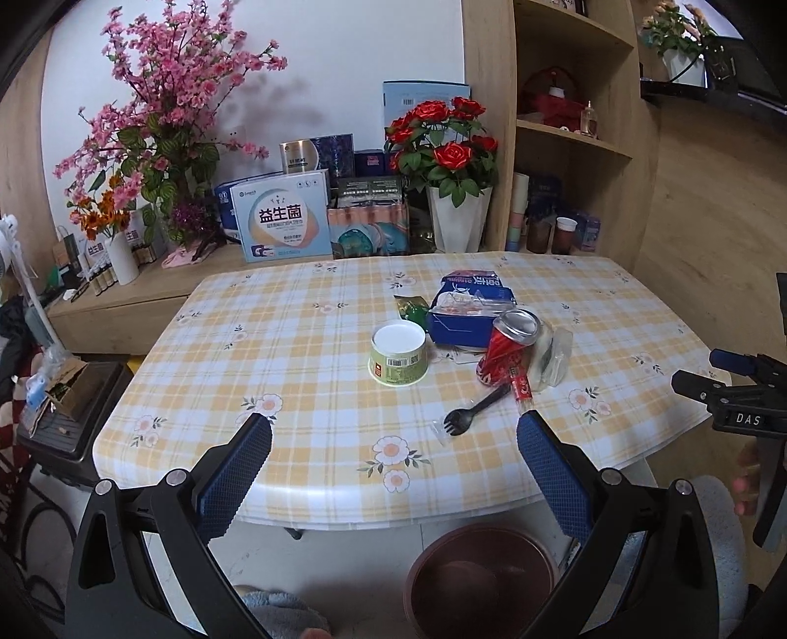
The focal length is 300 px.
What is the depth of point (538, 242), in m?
0.808
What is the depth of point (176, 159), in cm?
68.4
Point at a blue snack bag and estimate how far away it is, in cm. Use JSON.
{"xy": [469, 309], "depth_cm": 44.0}
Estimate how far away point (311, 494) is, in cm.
27.6
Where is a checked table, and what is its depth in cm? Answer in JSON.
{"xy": [305, 384], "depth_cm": 40.1}
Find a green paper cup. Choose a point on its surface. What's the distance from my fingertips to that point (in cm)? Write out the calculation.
Where the fingertips would meet: at (390, 405), depth ≈ 13.1 cm
Green paper cup: at (398, 354), depth ≈ 37.4 cm
Forward = object depth - fingertip depth = 37.4 - 13.1 = 24.3 cm
Right of the fingertips ≈ 0.9 cm
Down from the fingertips ≈ 0.0 cm
Straight-line distance = √(forward² + right² + down²) = √(24.3² + 0.9² + 0.0²) = 24.3 cm
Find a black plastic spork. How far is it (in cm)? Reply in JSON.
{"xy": [474, 410], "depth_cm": 34.5}
